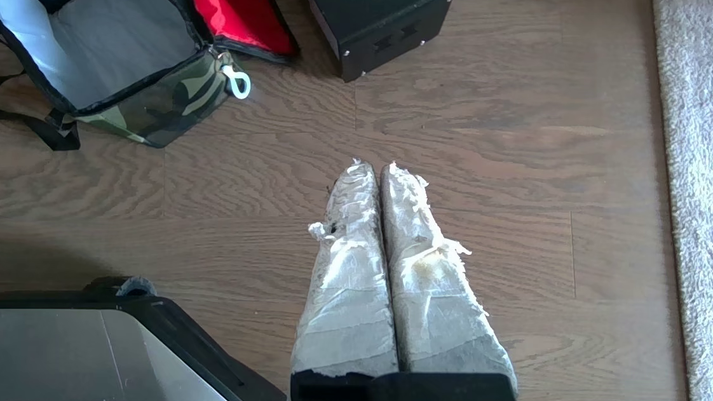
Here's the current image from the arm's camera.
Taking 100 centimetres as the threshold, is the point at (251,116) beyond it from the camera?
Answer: nope
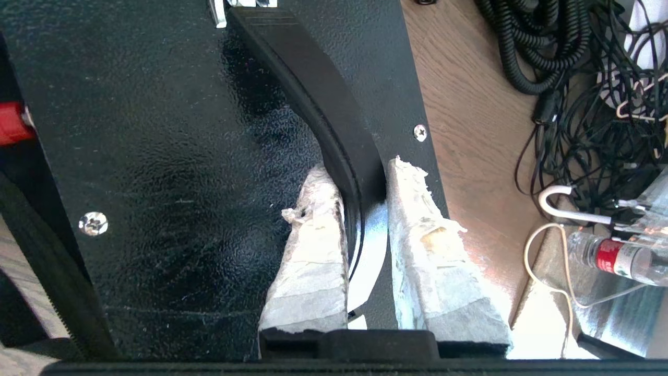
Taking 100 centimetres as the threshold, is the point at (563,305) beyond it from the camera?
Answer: nope
